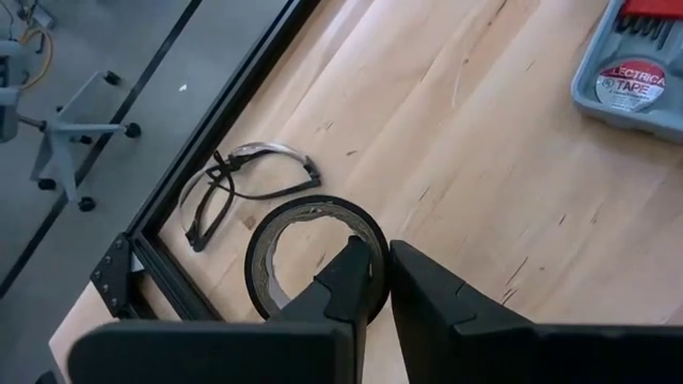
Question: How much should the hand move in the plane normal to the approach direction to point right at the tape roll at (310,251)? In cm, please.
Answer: left by 4.0; down by 8.9

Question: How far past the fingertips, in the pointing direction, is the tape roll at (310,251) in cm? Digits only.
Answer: 16.1

